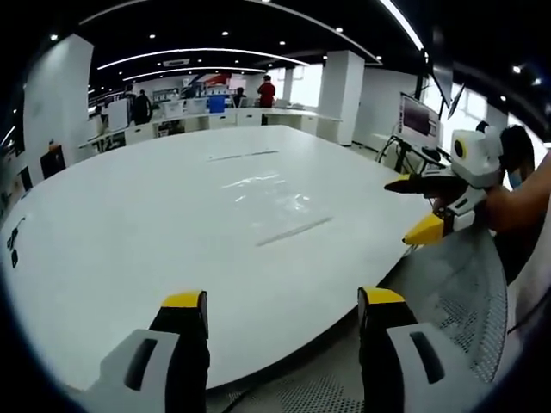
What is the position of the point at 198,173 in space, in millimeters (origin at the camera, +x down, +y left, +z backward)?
(-95, 234, -479)

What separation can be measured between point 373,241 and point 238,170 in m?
0.397

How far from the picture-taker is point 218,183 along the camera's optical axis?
0.439 m

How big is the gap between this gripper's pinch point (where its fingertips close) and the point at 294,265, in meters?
0.137

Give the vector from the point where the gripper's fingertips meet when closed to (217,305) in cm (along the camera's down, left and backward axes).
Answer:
(6.9, 7.3, -6.2)

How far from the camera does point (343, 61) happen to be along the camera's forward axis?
3201 millimetres

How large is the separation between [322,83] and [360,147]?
6.750ft

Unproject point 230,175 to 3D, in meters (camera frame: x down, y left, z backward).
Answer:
(-0.087, 0.138, -0.486)

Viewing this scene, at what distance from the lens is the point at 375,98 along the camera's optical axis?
3.867 m

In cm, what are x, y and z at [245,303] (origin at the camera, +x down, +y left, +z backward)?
(11.7, 4.2, -19.6)

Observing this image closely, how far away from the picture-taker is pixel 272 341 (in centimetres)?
15.8

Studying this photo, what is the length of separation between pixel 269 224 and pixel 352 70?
15.855 ft

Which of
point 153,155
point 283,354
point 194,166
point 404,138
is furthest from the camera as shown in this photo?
point 404,138

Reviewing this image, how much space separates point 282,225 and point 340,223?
0.386 feet

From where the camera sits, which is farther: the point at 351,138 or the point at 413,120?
the point at 351,138

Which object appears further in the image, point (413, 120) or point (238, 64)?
point (238, 64)

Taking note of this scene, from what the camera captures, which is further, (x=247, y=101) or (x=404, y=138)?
(x=247, y=101)

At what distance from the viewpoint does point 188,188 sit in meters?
0.408

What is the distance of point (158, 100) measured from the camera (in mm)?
4353

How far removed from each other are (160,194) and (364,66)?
5904mm

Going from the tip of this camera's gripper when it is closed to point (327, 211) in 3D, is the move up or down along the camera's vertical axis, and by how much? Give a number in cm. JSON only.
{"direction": "up", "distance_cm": 4.1}

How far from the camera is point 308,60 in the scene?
4.538 meters

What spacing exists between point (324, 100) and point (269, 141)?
421.9cm

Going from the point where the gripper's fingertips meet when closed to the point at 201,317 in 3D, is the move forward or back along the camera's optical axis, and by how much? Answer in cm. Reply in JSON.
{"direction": "back", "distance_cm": 4.7}

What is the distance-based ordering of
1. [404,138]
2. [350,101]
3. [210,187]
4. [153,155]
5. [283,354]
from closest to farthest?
1. [283,354]
2. [210,187]
3. [153,155]
4. [404,138]
5. [350,101]

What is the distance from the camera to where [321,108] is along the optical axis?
4196 mm

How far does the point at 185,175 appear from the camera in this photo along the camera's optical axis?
46.2 cm
